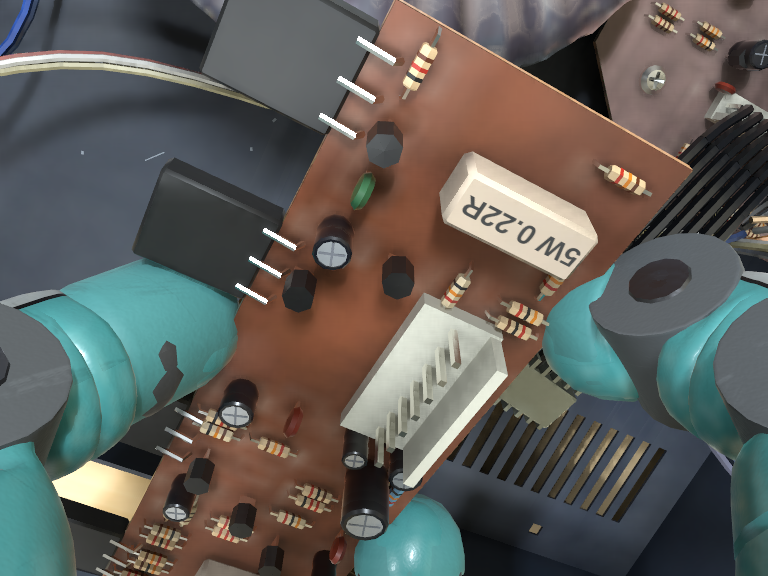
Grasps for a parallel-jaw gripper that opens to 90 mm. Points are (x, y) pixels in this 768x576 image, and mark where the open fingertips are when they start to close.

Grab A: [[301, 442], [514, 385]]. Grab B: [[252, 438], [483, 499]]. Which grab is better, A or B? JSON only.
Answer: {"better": "B", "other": "slips"}

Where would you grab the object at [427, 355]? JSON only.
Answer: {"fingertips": [[296, 383], [504, 444]]}

